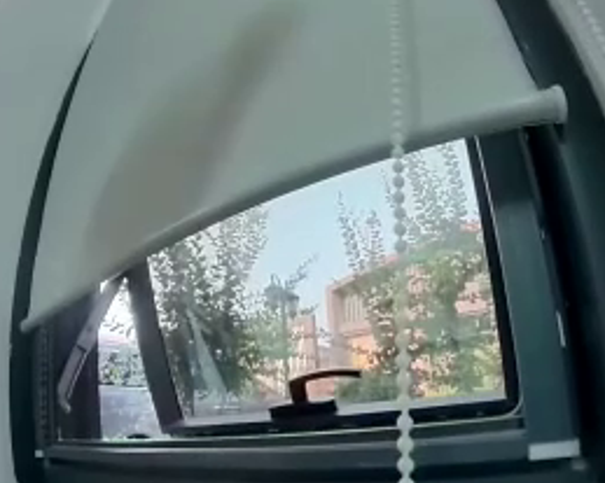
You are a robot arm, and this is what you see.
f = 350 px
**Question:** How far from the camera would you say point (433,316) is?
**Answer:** 42.7 cm

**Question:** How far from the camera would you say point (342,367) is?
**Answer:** 48.6 cm

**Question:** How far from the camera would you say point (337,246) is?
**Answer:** 53.7 cm

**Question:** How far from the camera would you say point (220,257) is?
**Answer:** 65.2 cm

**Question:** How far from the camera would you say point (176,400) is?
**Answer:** 65.6 cm

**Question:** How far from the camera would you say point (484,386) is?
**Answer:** 37.5 cm

